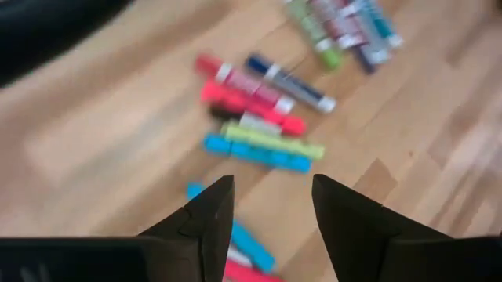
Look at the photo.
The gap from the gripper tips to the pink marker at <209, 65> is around 21 centimetres.
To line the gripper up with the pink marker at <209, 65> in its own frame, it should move 6 centimetres to the left and 4 centimetres up.
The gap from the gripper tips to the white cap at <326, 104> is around 23 centimetres.
